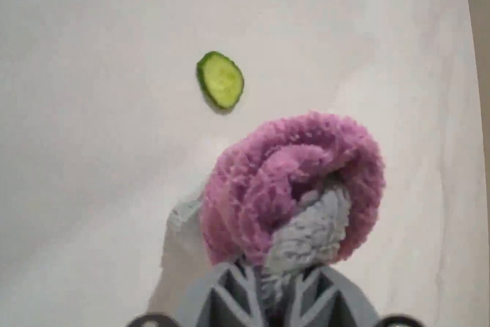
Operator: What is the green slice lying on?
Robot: the white surface
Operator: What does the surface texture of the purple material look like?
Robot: fuzzy and fluffy
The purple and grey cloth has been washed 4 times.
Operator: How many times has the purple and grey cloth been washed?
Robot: 4 times
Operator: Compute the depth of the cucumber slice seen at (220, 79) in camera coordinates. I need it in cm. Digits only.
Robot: 19.1
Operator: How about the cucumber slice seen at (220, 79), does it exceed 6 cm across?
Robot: no
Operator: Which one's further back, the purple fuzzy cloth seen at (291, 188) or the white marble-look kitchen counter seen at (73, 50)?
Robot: white marble-look kitchen counter
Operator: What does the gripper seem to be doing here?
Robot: holding a cloth, perhaps to wipe the surface
